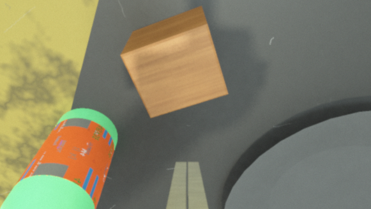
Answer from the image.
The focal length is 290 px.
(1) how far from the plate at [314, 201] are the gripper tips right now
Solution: The gap from the gripper tips to the plate at [314, 201] is around 9.0 inches.
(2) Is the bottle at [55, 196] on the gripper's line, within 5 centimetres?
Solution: no
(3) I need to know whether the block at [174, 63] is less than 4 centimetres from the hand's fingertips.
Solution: no
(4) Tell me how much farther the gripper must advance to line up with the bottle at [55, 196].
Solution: Moving straight along its axis, the tool tip reaches the level of the bottle at [55, 196] after 1.1 inches.
